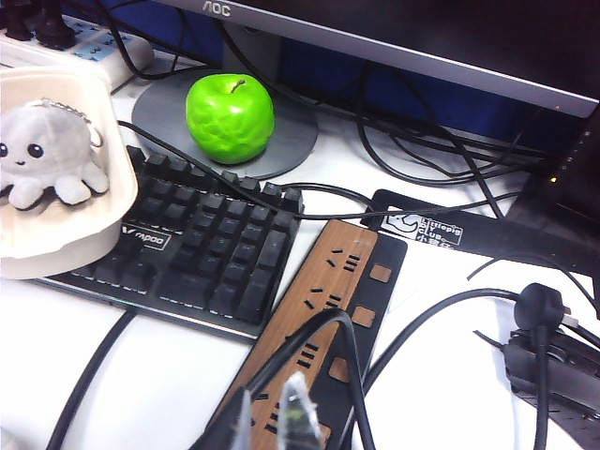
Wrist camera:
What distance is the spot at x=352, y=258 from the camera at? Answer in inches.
13.1 in
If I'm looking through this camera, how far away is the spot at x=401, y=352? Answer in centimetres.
31.2 cm
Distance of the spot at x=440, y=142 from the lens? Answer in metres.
0.514 m
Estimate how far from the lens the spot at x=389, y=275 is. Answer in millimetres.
319 mm
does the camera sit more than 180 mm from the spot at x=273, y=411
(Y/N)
Y
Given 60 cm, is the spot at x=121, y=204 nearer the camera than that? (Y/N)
Y
